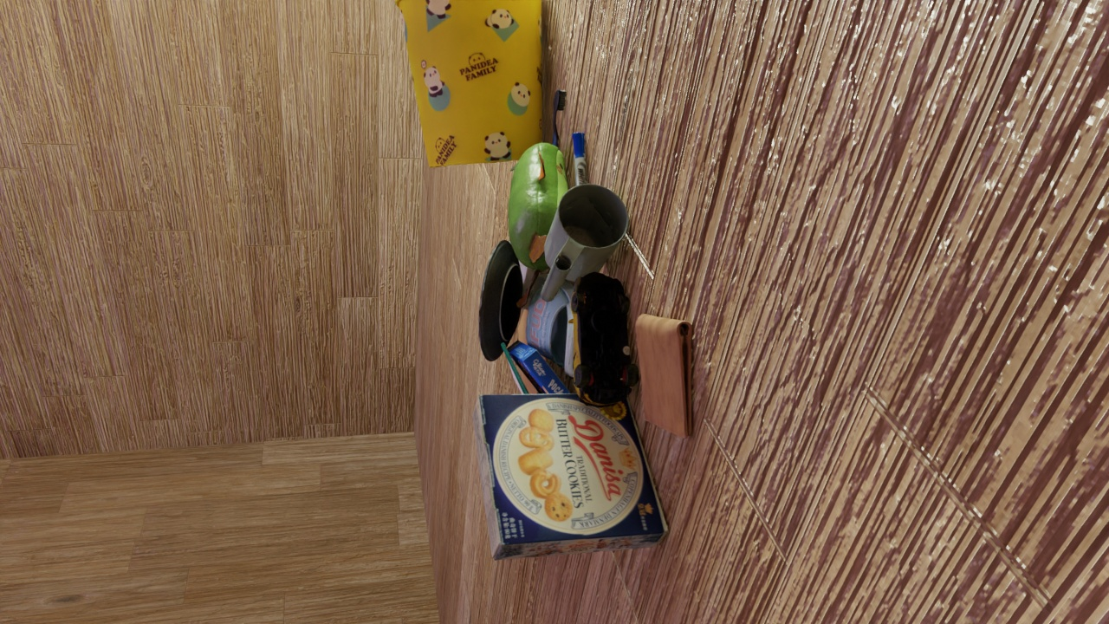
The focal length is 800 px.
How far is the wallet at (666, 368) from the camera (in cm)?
80.3
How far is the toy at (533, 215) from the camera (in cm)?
110.8
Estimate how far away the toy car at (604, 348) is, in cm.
91.3
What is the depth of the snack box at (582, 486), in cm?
86.8
